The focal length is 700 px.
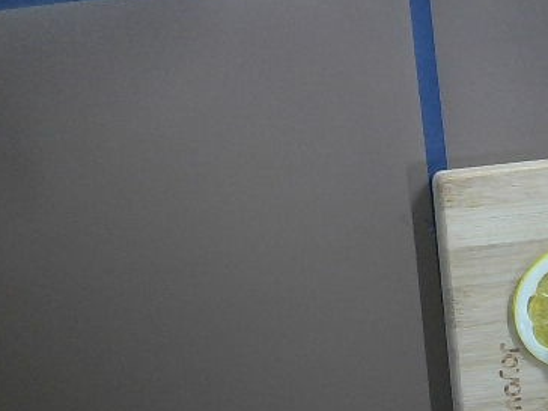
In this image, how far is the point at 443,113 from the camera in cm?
33.9

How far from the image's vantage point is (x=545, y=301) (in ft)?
1.073

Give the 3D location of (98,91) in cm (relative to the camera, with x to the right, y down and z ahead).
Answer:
(-8.5, -5.6, 35.1)

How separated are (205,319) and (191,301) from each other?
0.037ft

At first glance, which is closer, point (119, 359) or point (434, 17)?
point (434, 17)

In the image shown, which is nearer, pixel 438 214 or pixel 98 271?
pixel 438 214

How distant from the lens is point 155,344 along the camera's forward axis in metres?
0.361

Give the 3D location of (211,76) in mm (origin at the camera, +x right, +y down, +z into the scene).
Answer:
(-30, -64, 346)

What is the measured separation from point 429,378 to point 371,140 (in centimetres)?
12.4

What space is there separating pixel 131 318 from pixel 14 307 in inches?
2.28

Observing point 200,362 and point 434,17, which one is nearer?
point 434,17

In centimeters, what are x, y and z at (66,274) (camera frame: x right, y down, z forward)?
(-10.2, 3.4, 36.0)

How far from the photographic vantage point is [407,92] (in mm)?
339

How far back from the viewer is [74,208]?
1.171ft

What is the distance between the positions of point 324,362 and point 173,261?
0.298 feet

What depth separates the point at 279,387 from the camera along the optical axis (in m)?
0.358

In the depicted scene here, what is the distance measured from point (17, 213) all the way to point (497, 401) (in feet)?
0.831

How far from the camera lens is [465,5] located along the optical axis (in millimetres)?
333

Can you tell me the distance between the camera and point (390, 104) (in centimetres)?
34.1

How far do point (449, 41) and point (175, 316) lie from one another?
0.193 metres

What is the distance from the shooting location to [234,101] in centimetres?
34.6
